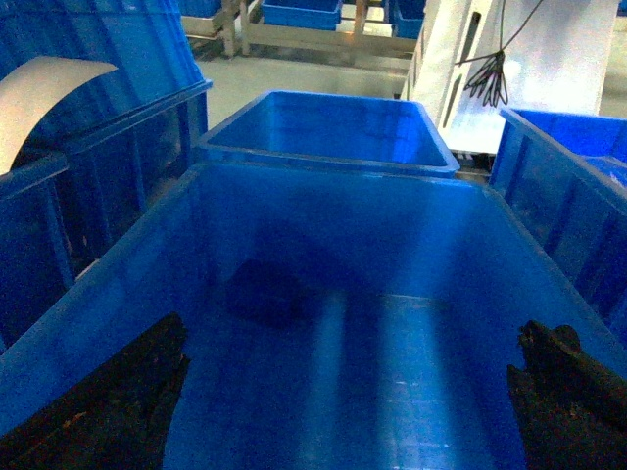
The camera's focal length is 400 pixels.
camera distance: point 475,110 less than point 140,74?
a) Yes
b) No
b) No

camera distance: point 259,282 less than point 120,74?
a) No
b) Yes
b) Yes

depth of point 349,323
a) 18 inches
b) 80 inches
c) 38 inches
a) 18 inches

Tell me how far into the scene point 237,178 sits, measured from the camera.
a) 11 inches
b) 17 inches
b) 17 inches

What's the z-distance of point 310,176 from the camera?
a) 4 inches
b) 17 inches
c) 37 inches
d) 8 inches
b) 17 inches

